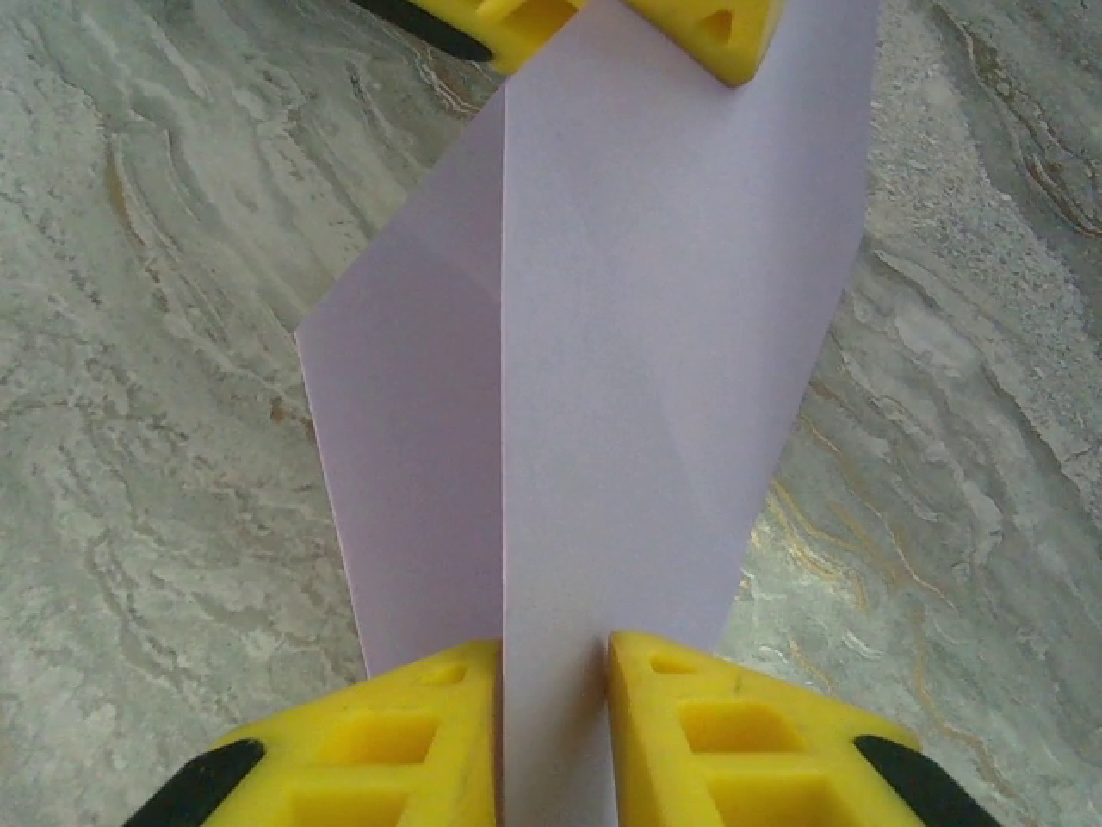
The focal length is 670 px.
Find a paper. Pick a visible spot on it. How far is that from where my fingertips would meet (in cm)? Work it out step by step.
Where the fingertips would meet: at (560, 669), depth ≈ 9.3 cm
Paper: at (548, 466), depth ≈ 9.1 cm
Ahead = object depth − fingertip depth = 9.1 − 9.3 = -0.2 cm
Right of the fingertips ≈ -0.2 cm
Down from the fingertips ≈ -2.8 cm
Total distance = √(ahead² + right² + down²) = √((-0.2)² + (-0.2)² + (-2.8)²) = 2.8 cm
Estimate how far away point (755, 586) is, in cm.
13.3
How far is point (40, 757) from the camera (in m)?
0.098
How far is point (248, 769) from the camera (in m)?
0.060
